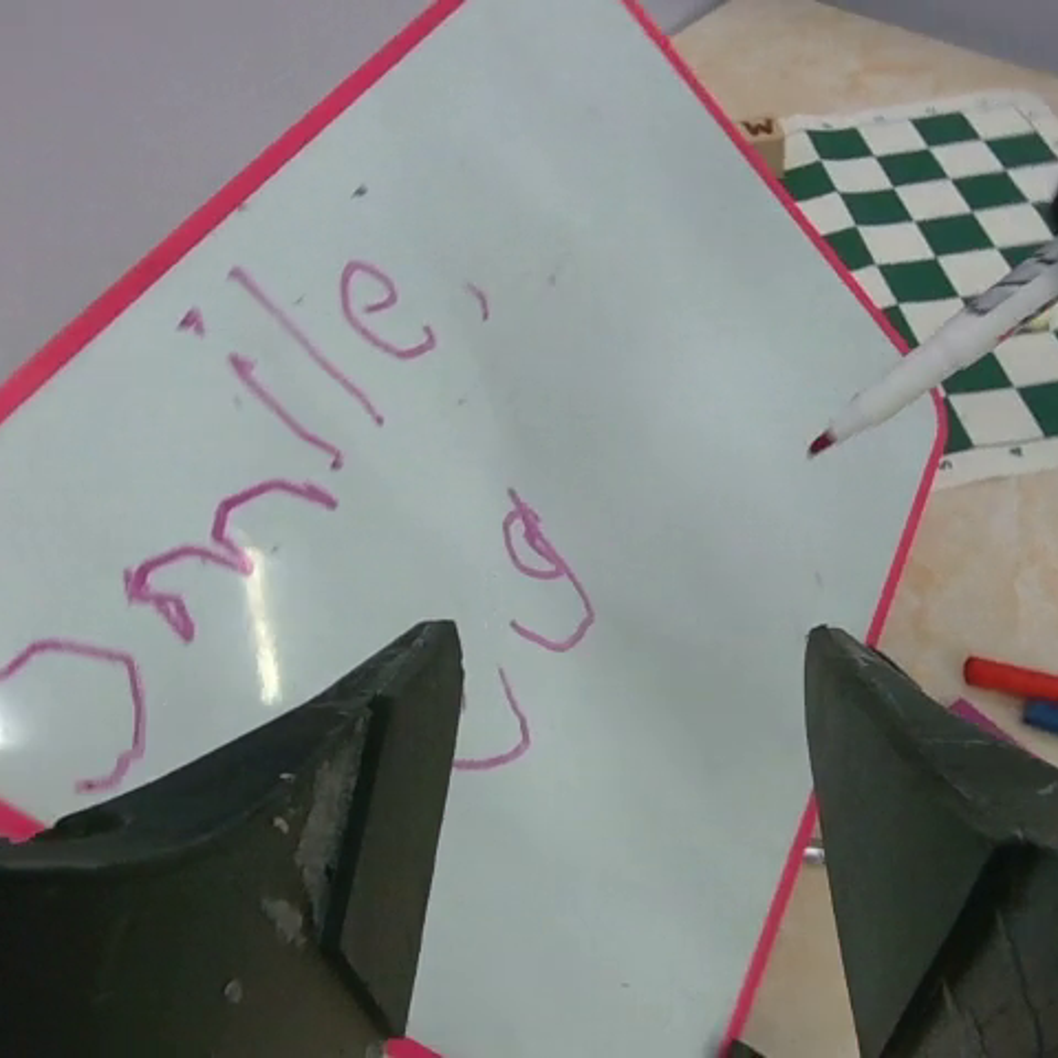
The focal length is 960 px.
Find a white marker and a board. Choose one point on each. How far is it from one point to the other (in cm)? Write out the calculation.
White marker: at (1045, 276), depth ≈ 17.5 cm
Board: at (448, 386), depth ≈ 28.6 cm
Difference across the image ≈ 13.0 cm
Depth difference = 28.6 - 17.5 = 11.1 cm
Distance = √(difference across the image² + depth difference²) = √(13.0² + 11.1²) = 17.1 cm
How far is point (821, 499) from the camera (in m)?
0.388
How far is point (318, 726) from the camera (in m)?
0.101
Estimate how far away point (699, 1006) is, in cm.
30.0
